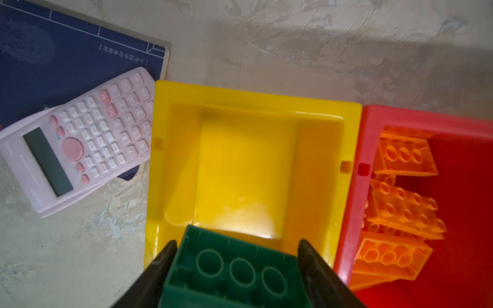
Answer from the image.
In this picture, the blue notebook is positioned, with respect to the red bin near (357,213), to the left.
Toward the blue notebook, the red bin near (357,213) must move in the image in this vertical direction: up.
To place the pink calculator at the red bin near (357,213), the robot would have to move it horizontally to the right in the image.
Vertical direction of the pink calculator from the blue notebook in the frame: down
